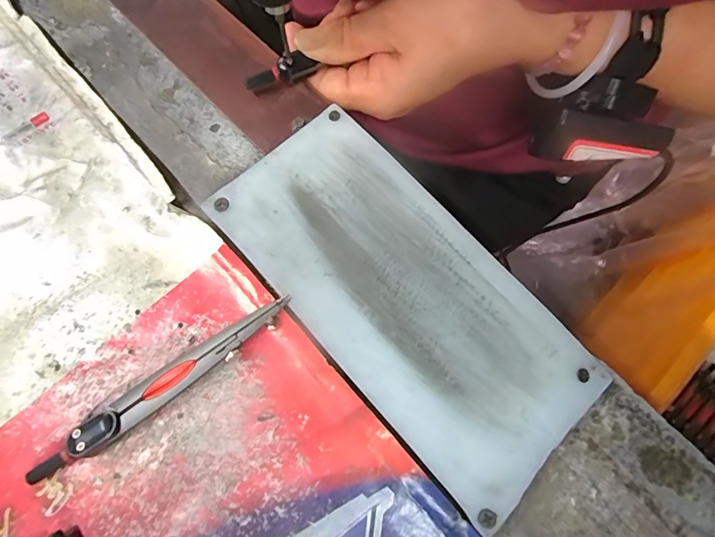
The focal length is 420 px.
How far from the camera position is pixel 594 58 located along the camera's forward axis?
0.22 metres

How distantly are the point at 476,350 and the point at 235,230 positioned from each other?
0.13 m

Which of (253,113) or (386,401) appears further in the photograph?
(253,113)

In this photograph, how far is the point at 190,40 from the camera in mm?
247

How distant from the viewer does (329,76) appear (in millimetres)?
238

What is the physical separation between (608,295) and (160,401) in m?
0.62

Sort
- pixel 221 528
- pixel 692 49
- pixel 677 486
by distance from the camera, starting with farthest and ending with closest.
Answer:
pixel 692 49
pixel 677 486
pixel 221 528

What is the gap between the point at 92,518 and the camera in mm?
183

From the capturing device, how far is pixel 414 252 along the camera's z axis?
0.21m

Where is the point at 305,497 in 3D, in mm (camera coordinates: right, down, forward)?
(-24, 100, 191)

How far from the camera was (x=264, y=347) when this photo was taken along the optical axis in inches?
8.00

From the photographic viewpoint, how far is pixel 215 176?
22.7cm

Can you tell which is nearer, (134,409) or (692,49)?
(134,409)

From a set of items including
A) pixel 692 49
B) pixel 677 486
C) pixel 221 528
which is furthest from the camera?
pixel 692 49

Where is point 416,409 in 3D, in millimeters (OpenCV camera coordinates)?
(26, 62, 195)

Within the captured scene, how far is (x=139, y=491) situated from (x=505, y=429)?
16.4 cm

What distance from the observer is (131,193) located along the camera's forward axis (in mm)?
217

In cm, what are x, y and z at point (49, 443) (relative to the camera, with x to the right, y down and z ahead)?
(-14.0, 7.9, 18.8)

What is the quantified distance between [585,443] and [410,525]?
3.51 inches

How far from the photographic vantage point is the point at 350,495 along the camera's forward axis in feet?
0.63

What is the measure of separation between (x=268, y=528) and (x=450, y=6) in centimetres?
25.3

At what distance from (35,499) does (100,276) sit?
0.10 meters

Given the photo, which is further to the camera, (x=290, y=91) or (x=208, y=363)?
(x=290, y=91)
